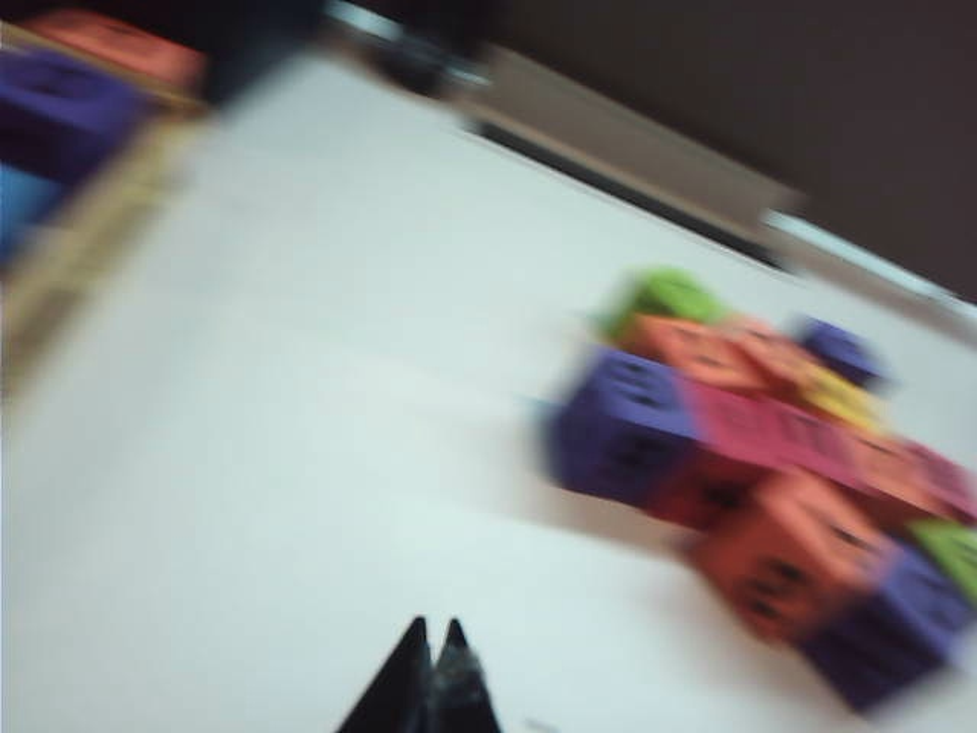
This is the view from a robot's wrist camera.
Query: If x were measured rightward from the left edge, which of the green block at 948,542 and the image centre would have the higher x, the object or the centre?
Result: The object.
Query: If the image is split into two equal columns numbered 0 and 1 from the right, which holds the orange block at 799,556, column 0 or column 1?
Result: Column 0.
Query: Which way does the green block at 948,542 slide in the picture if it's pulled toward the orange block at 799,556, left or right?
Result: Left.
